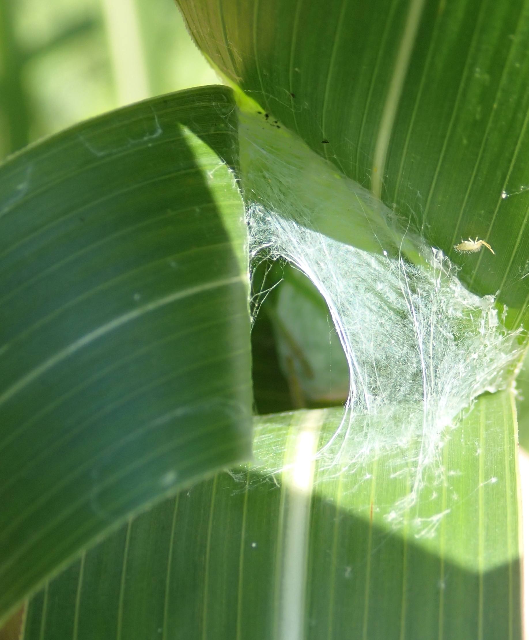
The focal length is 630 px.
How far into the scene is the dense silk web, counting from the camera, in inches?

2.2

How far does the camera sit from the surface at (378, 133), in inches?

1.8

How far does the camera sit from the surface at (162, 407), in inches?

1.4

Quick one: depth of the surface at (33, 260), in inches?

1.5

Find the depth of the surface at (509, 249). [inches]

1.9

